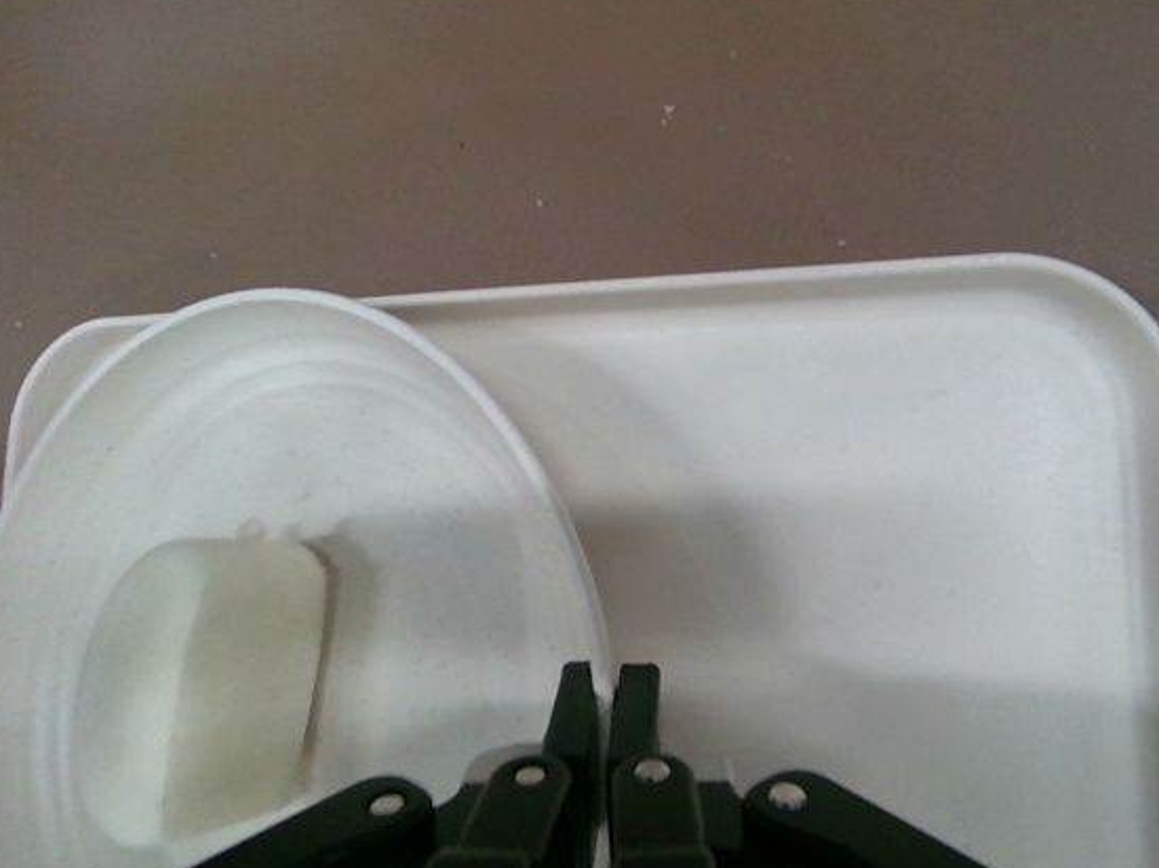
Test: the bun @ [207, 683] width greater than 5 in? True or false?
False

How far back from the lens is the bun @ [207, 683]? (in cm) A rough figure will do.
17 cm

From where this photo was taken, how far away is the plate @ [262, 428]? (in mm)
194 mm

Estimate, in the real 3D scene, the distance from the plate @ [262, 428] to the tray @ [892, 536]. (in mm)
148 mm

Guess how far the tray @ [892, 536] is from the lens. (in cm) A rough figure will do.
17 cm

